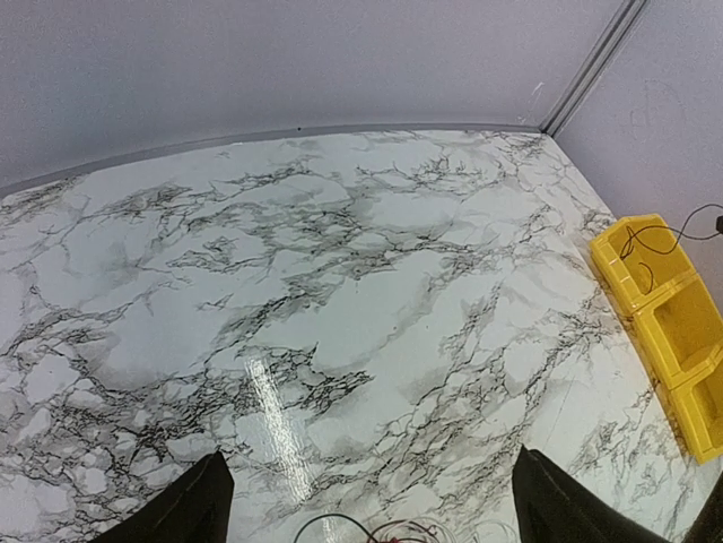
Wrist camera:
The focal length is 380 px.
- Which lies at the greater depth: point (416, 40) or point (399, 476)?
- Point (416, 40).
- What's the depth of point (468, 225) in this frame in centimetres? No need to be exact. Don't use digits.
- Forty-six centimetres.
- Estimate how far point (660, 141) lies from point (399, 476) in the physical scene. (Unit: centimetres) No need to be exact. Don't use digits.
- Sixty-nine centimetres.
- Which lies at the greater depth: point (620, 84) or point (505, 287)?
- Point (620, 84).
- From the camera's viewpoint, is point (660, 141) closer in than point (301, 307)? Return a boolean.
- False
